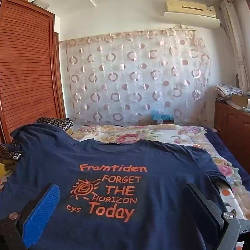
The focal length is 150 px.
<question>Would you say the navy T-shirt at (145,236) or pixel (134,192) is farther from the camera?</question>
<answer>pixel (134,192)</answer>
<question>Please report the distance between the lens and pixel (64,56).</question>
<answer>2146 millimeters</answer>
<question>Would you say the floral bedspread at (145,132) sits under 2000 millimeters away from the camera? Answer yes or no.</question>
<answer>yes</answer>
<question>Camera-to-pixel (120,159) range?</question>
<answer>458 millimeters</answer>
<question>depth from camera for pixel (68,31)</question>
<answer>2010 millimeters</answer>
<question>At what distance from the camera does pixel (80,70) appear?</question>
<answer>2197 millimeters</answer>
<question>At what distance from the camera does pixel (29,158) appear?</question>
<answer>353 millimeters</answer>
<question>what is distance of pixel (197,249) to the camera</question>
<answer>145 millimeters</answer>
